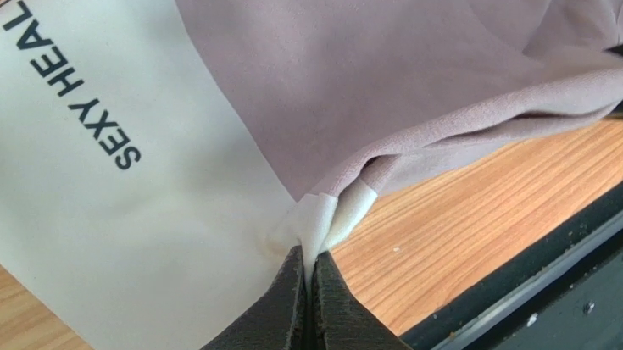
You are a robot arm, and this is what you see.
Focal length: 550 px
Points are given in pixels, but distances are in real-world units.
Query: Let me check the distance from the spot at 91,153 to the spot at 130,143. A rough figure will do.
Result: 1 cm
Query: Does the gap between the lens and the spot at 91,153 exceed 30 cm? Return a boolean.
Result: false
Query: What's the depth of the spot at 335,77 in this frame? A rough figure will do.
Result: 18 cm
